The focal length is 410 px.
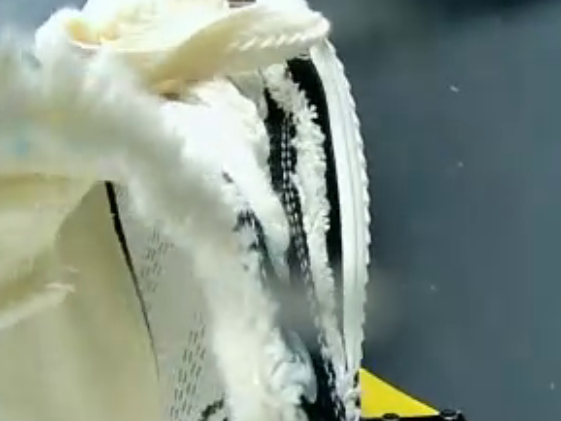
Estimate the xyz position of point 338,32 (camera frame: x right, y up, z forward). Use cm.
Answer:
(2.7, 9.2, 19.5)

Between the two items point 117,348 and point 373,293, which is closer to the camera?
point 117,348

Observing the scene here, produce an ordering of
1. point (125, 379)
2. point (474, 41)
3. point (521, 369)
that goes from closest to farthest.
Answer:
point (125, 379) < point (521, 369) < point (474, 41)

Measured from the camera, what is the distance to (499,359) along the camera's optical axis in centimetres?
16.9

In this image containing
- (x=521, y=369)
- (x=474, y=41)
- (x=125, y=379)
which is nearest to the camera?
(x=125, y=379)

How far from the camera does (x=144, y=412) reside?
13.8cm

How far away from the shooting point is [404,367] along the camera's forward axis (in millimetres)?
174

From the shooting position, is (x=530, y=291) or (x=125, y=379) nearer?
(x=125, y=379)

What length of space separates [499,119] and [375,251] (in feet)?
0.307

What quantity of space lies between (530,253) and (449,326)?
0.056 meters

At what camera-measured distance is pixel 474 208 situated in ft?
0.587

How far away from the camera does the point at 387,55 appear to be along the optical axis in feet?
0.626

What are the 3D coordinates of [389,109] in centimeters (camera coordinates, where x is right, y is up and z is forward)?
(5.1, 4.9, 18.7)

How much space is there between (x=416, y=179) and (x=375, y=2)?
9.9cm

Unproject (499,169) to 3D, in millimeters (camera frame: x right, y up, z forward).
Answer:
(106, 21, 180)

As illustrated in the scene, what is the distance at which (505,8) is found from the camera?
0.189 metres

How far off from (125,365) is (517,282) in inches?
7.05

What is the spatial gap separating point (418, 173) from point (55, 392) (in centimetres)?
18.7

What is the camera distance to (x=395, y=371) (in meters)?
0.174

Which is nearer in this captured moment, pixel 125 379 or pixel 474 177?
pixel 125 379

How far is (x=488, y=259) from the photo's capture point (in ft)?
0.577

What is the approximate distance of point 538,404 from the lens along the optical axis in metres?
0.164

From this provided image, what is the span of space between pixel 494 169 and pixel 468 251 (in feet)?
0.141
